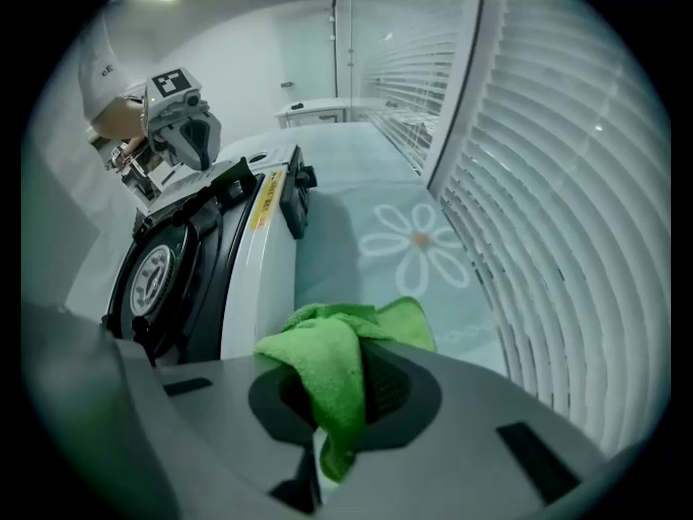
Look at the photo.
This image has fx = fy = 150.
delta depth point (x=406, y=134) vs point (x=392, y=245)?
11.5 cm
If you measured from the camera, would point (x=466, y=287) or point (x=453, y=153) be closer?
point (x=466, y=287)
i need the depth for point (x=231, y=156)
36.8 cm
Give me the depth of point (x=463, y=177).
18.9 cm
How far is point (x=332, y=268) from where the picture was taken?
17.3 cm
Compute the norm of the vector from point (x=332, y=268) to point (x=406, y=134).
38.3 cm
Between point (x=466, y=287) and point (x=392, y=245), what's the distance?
10.7 cm
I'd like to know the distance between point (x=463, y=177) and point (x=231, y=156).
61.6 cm
